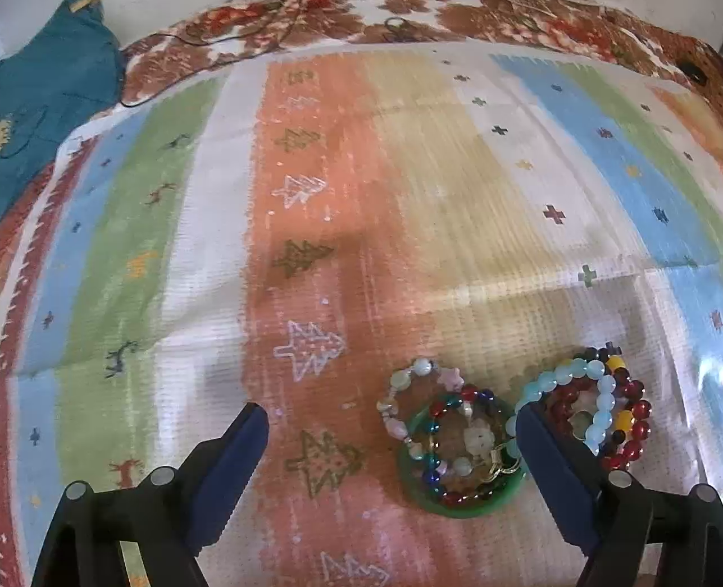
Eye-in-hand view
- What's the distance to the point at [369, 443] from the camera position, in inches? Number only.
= 6.9
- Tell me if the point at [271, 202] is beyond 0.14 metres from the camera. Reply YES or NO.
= YES
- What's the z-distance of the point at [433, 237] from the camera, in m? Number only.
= 0.234
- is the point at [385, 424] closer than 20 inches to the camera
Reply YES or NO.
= YES
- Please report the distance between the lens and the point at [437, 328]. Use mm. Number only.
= 203
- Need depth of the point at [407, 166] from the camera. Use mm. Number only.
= 271
